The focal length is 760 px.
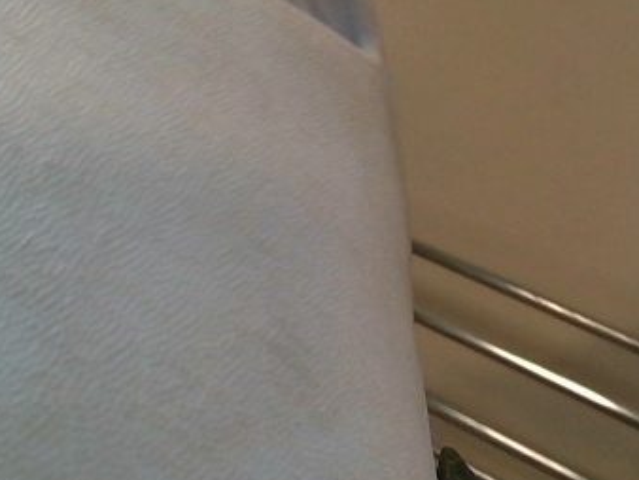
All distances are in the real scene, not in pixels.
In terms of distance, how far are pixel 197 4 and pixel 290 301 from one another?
3.2 cm

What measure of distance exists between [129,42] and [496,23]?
0.376 metres

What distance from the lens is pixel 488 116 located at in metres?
0.439

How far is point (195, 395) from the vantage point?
0.061 m

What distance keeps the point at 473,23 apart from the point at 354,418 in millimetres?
387

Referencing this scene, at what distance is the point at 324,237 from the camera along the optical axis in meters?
0.075

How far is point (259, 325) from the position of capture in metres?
0.066

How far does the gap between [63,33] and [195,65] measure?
0.012 m

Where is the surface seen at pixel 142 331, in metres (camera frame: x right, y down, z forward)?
(-0.014, 0.007, 0.061)

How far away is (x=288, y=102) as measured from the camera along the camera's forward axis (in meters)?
0.081

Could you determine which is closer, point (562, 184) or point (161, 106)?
point (161, 106)

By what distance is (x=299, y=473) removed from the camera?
64 mm

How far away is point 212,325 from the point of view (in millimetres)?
64

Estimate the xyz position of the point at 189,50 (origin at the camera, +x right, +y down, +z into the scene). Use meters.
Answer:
(-0.012, -0.018, 0.075)

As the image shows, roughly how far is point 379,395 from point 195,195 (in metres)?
0.026

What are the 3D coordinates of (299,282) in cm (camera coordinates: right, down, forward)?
(-0.2, 0.4, 7.1)

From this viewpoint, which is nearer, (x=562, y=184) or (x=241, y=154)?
(x=241, y=154)

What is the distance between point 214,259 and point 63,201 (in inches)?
0.52

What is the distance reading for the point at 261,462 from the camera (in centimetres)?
6.2

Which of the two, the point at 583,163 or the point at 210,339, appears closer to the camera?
the point at 210,339

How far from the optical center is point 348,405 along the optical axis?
0.070m
